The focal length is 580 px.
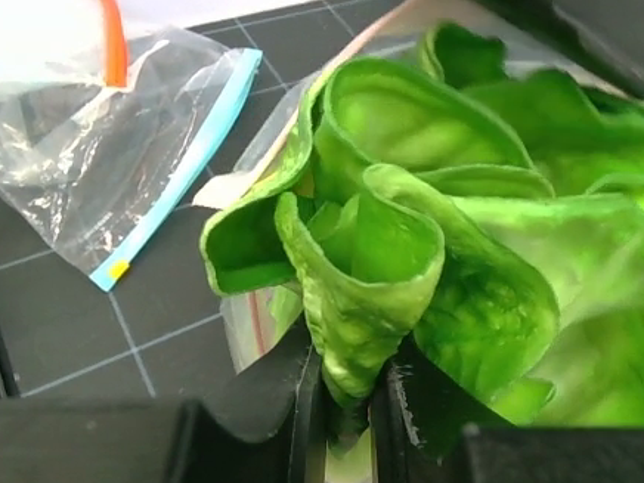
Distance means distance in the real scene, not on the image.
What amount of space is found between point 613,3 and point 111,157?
0.416 metres

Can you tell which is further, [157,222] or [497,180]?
[157,222]

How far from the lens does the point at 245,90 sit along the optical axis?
51.9 cm

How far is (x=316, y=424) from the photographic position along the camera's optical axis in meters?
0.092

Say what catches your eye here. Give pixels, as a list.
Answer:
- lettuce (520, 241)

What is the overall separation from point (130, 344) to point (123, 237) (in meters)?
0.083

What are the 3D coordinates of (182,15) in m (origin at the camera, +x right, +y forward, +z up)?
(-0.153, 0.651, 0.249)

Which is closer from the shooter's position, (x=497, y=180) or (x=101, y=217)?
(x=497, y=180)

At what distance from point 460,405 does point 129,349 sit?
0.351 meters

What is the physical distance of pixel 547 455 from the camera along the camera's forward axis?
32mm

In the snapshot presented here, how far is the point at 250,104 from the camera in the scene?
1.802 ft

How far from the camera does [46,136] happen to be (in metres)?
0.448

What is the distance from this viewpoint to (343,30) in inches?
24.87

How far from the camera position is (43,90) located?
0.462 metres

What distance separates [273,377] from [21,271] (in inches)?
15.28

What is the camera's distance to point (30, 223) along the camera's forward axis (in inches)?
16.55

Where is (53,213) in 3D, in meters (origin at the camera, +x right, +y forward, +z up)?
(-0.190, 0.424, 0.020)

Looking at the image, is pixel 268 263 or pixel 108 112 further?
pixel 108 112
